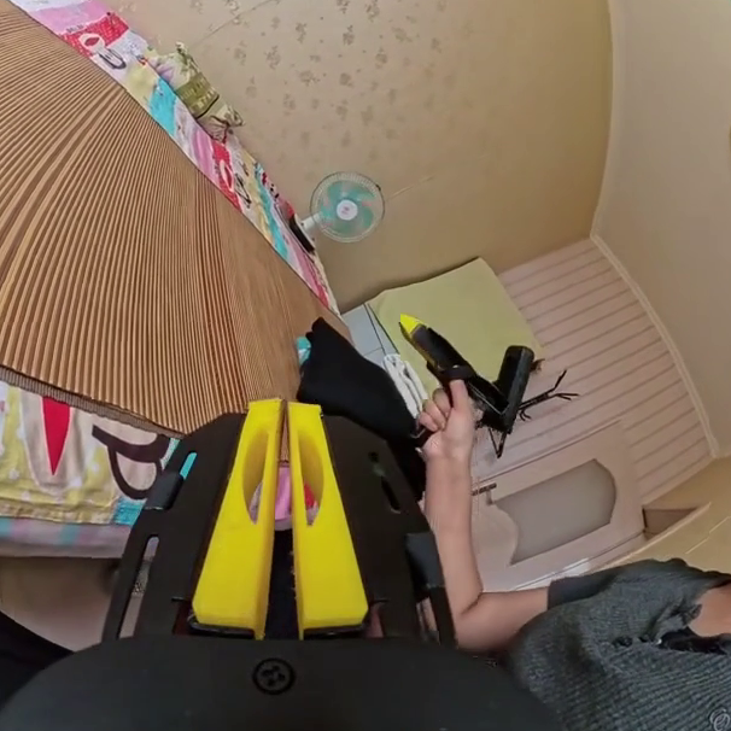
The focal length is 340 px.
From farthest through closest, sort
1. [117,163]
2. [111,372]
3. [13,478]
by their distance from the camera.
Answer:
[117,163], [111,372], [13,478]

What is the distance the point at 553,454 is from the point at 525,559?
83.6cm

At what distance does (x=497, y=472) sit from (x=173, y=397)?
2655mm

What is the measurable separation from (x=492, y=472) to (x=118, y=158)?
111.92 inches

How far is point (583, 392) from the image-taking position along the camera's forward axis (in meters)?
2.639

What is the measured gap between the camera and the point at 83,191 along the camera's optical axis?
1.172ft

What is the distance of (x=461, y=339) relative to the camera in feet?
9.059

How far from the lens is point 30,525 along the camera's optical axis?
0.176 metres

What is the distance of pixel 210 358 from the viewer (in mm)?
525

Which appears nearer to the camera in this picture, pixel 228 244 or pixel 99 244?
pixel 99 244

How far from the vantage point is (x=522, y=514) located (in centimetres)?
236.6

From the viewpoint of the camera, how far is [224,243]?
817 millimetres

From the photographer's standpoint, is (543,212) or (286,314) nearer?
(286,314)

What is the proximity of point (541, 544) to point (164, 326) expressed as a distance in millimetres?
2838

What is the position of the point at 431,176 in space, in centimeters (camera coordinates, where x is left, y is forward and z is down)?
(-50.0, 221.0, -130.5)

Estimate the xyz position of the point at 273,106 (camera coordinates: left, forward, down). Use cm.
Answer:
(40.3, 149.1, -139.1)

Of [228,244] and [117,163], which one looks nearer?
[117,163]

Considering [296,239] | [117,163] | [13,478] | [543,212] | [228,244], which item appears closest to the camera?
[13,478]

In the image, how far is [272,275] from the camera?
3.516ft

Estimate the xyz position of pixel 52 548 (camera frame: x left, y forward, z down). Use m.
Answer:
(0.297, 0.201, 0.172)

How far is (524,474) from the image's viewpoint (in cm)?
249.1

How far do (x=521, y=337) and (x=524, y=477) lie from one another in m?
1.090

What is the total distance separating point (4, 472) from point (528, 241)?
368.4cm
